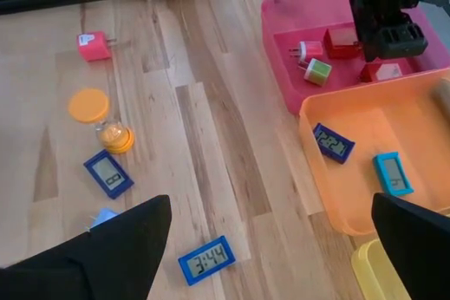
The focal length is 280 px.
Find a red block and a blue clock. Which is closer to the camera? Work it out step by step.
Red block: pixel (94, 48), depth ≈ 43.4 cm
Blue clock: pixel (211, 257), depth ≈ 34.3 cm
Comparison: 34.3 < 43.4
Answer: blue clock
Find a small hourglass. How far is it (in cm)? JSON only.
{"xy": [88, 107], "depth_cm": 31.5}
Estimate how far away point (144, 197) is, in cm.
37.8
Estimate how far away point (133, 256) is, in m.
0.078
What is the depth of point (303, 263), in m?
0.358
